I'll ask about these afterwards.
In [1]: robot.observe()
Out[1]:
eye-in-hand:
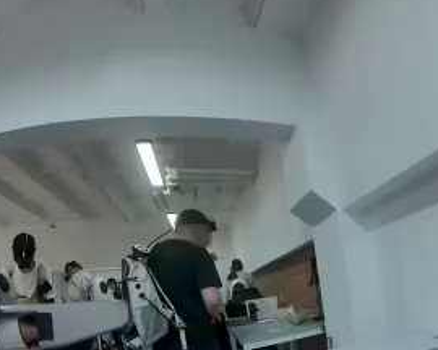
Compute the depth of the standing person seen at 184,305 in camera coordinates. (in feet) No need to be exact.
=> I'd say 4 ft.
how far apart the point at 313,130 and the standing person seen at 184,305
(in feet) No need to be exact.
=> It's about 4 ft.
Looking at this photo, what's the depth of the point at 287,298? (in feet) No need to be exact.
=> 8 ft from the camera.
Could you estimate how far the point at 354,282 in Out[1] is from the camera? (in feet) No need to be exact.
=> Depth: 4 ft.
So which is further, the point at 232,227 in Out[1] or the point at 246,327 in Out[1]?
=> Probably the point at 232,227 in Out[1].
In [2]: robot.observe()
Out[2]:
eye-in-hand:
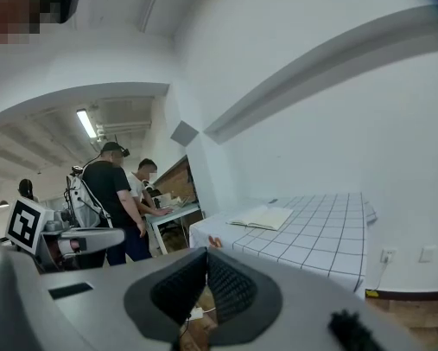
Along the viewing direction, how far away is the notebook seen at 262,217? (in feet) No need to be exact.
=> Somewhere near 2 ft.
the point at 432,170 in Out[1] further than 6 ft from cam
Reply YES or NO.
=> NO.
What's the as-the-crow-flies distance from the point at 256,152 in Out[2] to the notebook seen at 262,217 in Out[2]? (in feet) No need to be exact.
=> The distance is about 2 ft.
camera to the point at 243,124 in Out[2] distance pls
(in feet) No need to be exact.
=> It's roughly 3 ft from the lens.
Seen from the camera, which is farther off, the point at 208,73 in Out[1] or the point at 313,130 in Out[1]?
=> The point at 208,73 in Out[1], I'd say.
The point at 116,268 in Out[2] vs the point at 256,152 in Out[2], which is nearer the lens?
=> The point at 116,268 in Out[2] is closest.
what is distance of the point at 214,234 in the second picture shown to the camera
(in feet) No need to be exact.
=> Maybe 2 ft.
